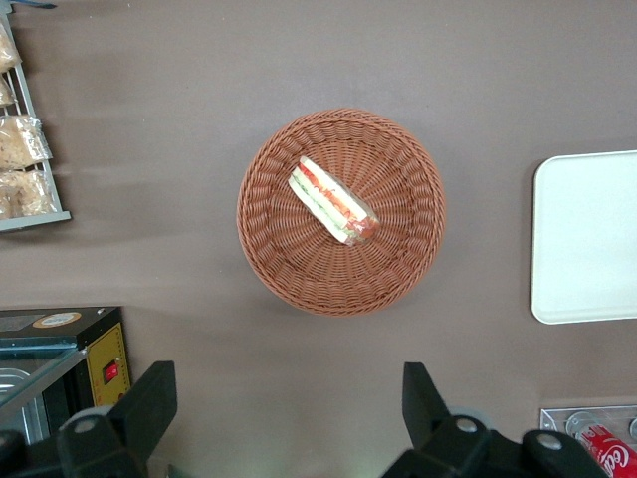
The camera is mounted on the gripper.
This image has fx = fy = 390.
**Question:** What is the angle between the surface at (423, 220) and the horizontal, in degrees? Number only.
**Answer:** 53

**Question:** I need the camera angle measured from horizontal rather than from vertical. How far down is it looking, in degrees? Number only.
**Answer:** 80

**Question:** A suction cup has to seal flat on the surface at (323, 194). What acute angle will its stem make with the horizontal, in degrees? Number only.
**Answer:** 48

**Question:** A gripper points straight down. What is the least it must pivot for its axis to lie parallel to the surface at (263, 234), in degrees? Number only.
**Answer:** 37

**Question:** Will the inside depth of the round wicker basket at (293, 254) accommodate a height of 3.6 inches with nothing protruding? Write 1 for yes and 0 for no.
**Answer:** 0

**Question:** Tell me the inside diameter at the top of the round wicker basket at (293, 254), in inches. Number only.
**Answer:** 10.8

